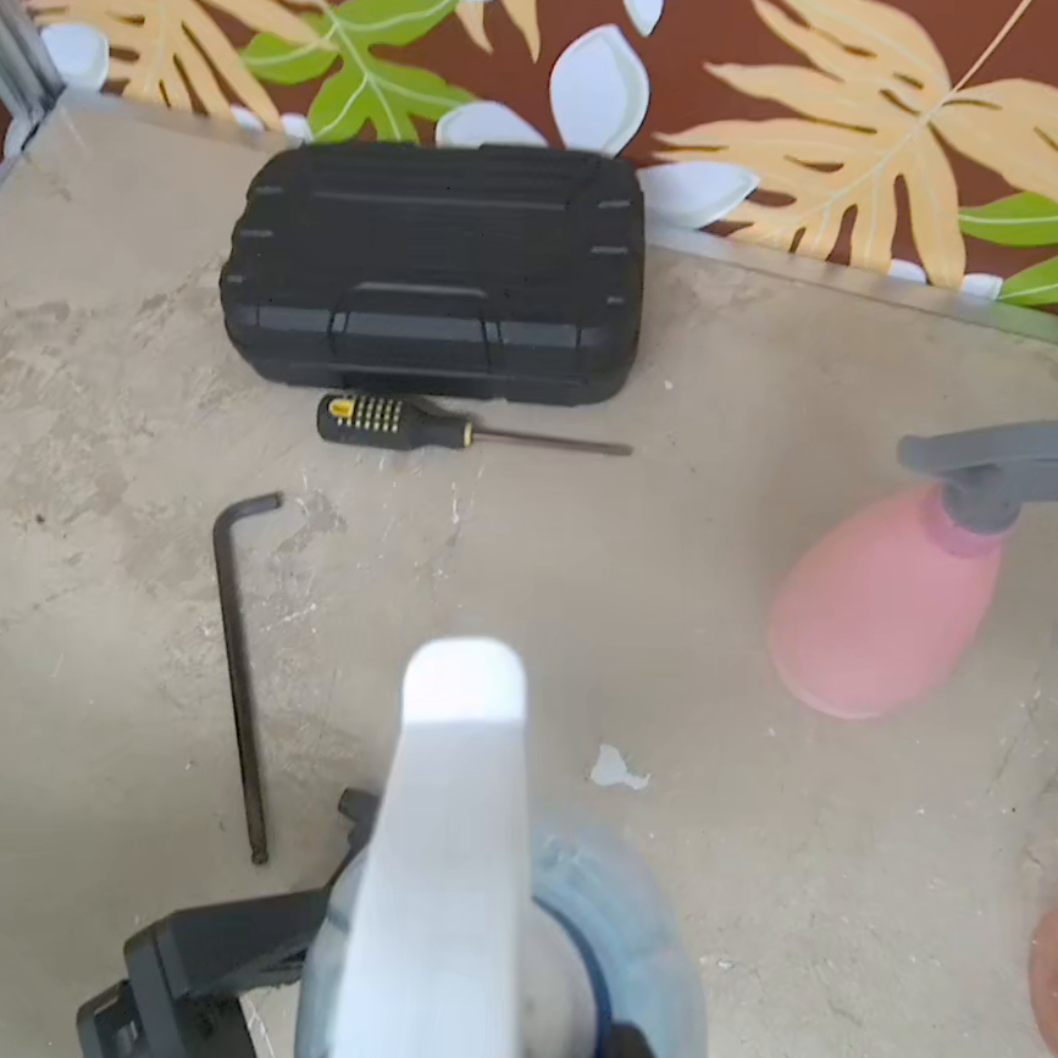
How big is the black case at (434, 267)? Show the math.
Actual span ≈ 24.1 cm
Edge pixels: (231, 253), (641, 282)
Span in the image = √((641 − 231)² + (282 − 253)²) = 411 px
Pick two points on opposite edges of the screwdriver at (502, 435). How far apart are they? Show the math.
Actual span ≈ 19.1 cm
Edge pixels: (318, 414), (632, 451)
Span in the image = √((632 − 318)² + (451 − 414)²) = 316 px
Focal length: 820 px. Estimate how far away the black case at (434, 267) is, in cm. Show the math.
Depth = focal length × actual span / span in the image = 820 × 24.1 / 411 = 48.1 cm
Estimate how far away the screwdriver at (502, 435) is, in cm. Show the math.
Depth = focal length × actual span / span in the image = 820 × 19.1 / 316 = 49.6 cm
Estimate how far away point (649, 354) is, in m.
0.523
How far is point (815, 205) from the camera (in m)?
0.531
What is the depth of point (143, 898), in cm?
43.0
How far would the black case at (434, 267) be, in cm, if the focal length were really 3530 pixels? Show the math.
Depth = focal length × actual span / span in the image = 3530 × 24.1 / 411 = 207.0 cm
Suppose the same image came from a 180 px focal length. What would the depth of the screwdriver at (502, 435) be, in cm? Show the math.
Depth = focal length × actual span / span in the image = 180 × 19.1 / 316 = 10.9 cm
